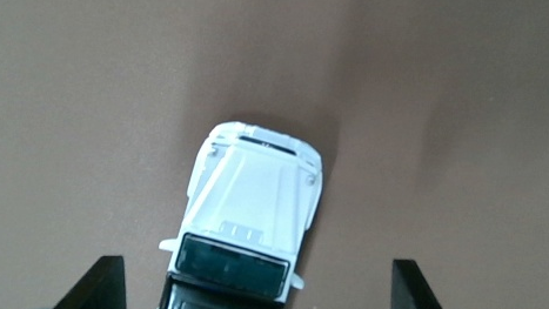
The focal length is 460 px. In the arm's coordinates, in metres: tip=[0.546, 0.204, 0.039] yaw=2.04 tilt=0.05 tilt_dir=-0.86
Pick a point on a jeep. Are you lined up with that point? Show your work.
Jeep: pixel (243, 255)
Spot straight below the gripper: (262, 268)
Offset right in the image ≈ -0.007 m
Offset up in the image ≈ 0.005 m
Image right, in the arm's axes = (cos(yaw), sin(yaw)) = (cos(2.04), sin(2.04)) = (-0.452, 0.892)
Image up, in the arm's axes = (-sin(yaw), cos(yaw)) = (-0.892, -0.452)
Move = offset right · image right + offset up · image up = -0.007 · (-0.452, 0.892) + 0.005 · (-0.892, -0.452) = (-0.001, -0.009) m
New position = tip + move = (0.546, 0.204) + (-0.001, -0.009) = (0.545, 0.195) m
Length of the move = √((-0.001)² + (-0.009)²) = 0.009 m
Lined up (within 0.02 m)? 0.009 < 0.02, so yes
